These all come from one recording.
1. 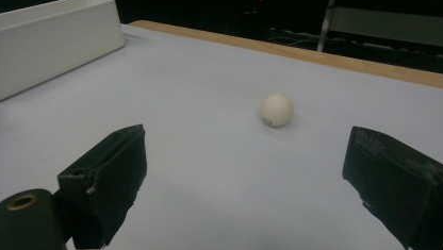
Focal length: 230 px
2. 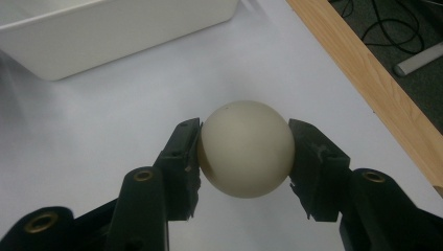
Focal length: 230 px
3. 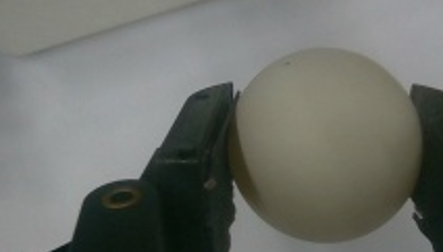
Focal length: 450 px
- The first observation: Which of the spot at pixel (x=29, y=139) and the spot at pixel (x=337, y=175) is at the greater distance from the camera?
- The spot at pixel (x=29, y=139).
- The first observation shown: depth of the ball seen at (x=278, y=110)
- Approx. 0.270 meters.
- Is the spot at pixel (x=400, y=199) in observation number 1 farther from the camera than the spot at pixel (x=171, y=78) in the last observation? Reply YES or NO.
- NO.
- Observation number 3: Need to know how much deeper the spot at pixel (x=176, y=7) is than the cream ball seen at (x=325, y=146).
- Approx. 0.213 meters.
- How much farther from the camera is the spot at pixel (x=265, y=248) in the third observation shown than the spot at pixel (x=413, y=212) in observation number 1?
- 0.202 meters.
